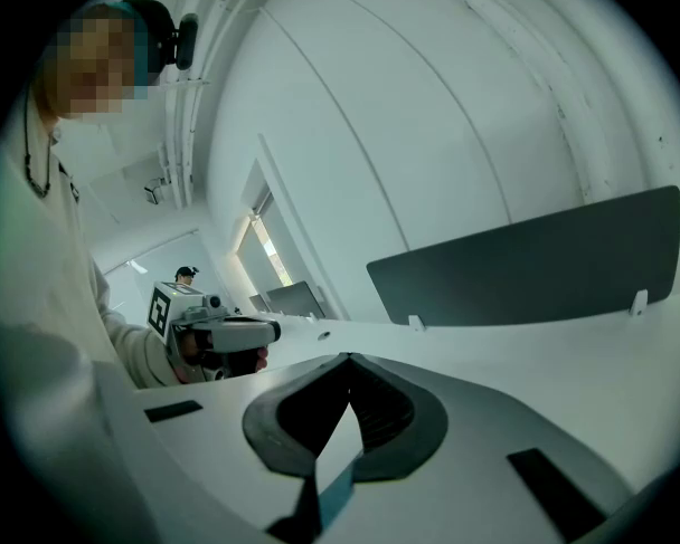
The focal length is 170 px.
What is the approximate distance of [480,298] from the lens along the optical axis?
31.8 centimetres

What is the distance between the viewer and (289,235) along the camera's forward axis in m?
1.298

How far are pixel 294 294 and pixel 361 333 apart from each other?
53.3 centimetres

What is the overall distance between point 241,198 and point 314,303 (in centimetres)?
105.0

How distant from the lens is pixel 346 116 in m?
0.446

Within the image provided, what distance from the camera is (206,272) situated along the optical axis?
7.264ft

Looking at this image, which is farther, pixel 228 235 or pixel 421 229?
pixel 228 235

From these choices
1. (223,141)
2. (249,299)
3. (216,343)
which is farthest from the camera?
(249,299)

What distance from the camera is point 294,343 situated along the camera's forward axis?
32.36 inches

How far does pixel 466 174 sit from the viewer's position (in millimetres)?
322

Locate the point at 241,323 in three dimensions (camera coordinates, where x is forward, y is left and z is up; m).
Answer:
(0.185, 0.120, -0.062)

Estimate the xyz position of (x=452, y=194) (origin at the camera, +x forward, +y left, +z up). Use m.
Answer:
(0.369, -0.295, 0.206)

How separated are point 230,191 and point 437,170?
1.602 meters

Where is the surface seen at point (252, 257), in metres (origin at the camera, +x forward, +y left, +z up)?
(2.027, 1.121, 0.184)

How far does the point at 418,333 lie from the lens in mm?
472

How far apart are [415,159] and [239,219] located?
66.12 inches

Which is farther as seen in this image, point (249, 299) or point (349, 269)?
point (249, 299)

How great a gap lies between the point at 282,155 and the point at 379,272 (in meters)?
0.737

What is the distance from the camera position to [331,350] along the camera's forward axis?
0.622m

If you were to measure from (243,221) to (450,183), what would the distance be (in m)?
1.825

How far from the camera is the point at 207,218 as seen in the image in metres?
2.298

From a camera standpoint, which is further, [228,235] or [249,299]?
[249,299]

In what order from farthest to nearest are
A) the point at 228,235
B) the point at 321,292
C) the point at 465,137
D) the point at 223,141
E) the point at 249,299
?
the point at 249,299, the point at 228,235, the point at 223,141, the point at 321,292, the point at 465,137
